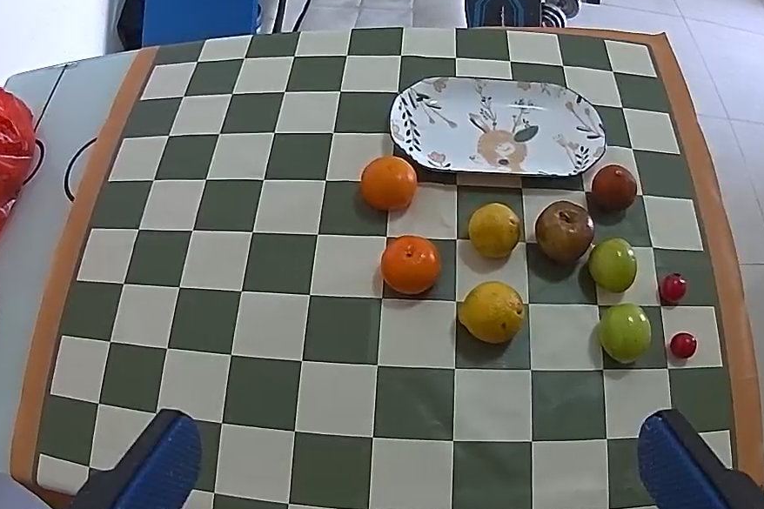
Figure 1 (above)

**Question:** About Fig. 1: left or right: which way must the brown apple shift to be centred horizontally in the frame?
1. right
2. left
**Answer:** 2.

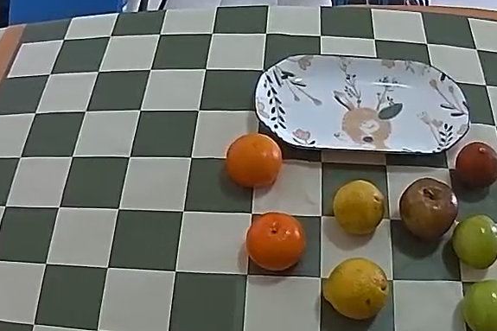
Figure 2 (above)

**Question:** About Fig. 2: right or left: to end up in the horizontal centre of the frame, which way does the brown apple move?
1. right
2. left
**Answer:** 2.

